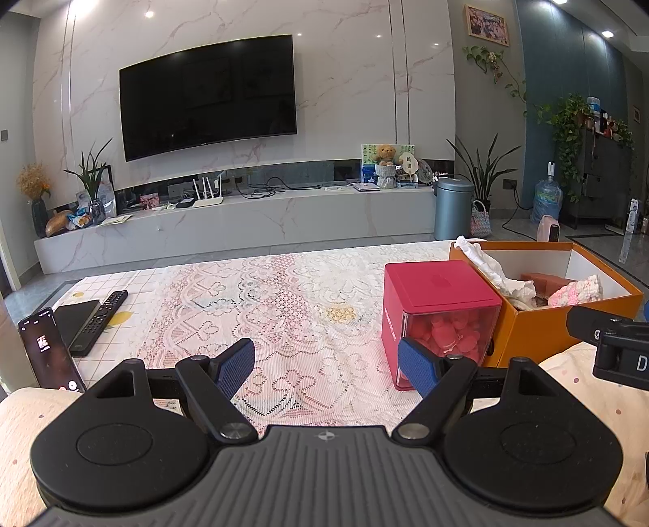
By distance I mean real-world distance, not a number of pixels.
d(pixel (440, 267), pixel (316, 73)) ... 182.4 cm
red cube container pixel ... (438, 316)
pixel (166, 207) camera depth ... 179.6 cm
remote pixel ... (99, 322)
